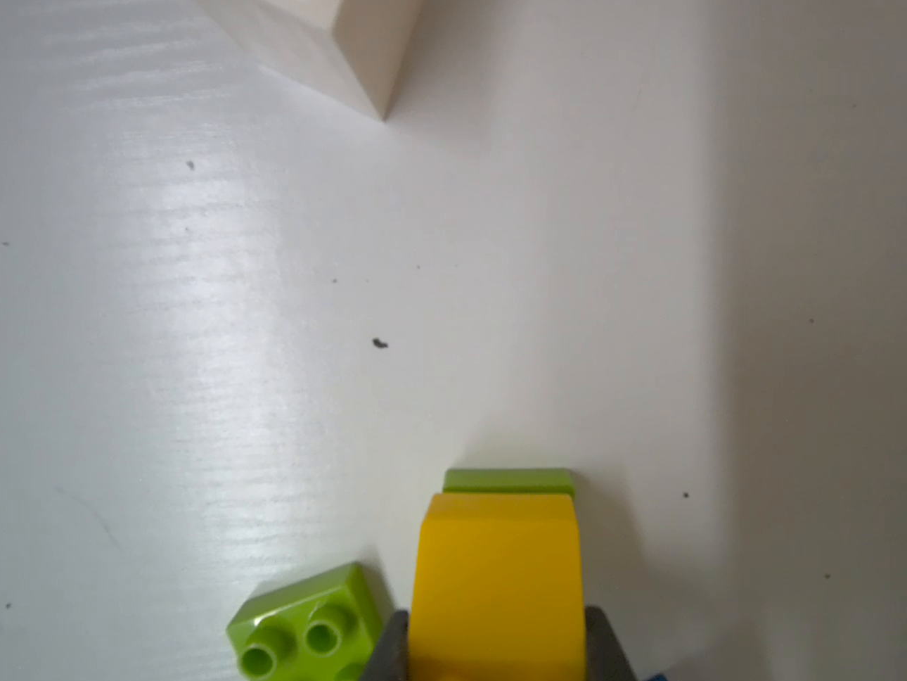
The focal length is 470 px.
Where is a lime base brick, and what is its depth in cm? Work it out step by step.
Location: (510, 480)
Opposite edges: (445, 478), (574, 483)
Apparent span = sqrt((574 - 445)^2 + (483 - 478)^2) = 129 px
Real span: about 3.1 cm
Depth = focal length * real span / apparent span = 470 * 3.1 / 129 = 11.3 cm
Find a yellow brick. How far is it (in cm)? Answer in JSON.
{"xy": [498, 560], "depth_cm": 9.1}
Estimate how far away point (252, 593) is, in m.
0.119
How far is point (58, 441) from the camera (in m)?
0.109
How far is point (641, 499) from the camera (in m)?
0.121
